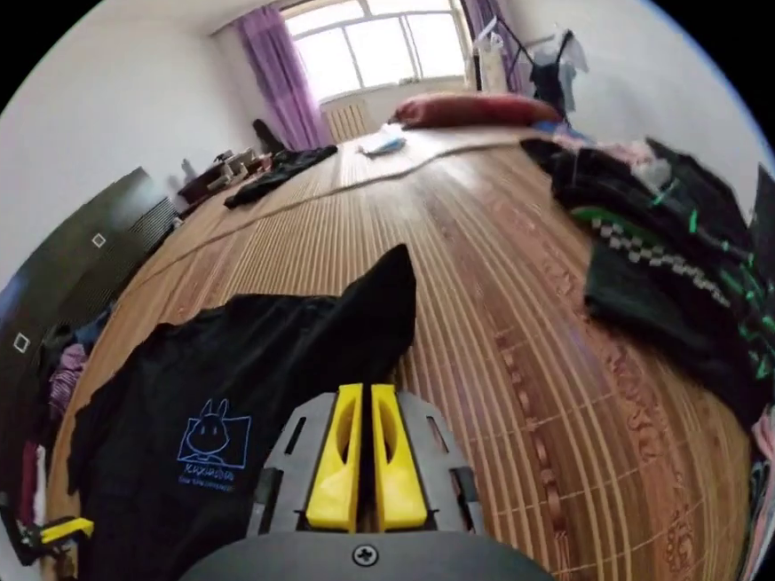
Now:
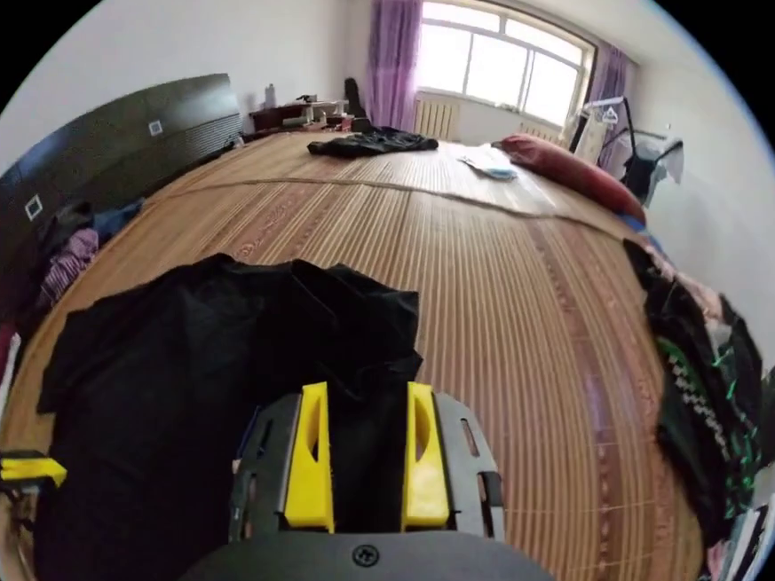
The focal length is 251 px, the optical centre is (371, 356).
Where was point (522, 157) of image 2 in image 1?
[411, 120]
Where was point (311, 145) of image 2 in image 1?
[226, 202]
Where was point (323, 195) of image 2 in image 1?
[232, 243]
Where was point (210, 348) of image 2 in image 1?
[159, 393]
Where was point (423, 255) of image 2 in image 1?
[300, 254]
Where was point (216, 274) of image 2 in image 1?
[160, 341]
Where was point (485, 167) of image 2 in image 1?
[375, 147]
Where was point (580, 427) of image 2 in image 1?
[464, 340]
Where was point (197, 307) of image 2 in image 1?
[150, 369]
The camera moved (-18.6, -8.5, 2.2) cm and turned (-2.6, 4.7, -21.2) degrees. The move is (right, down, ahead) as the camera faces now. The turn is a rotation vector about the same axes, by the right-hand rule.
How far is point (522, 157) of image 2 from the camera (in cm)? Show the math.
In image 1: (411, 120)
Lens distortion: too large to triangulate
Depth by eye ≈ 82.5 cm
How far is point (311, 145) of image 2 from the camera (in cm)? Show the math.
In image 1: (226, 202)
Lens distortion: too large to triangulate
Depth by eye ≈ 87.1 cm
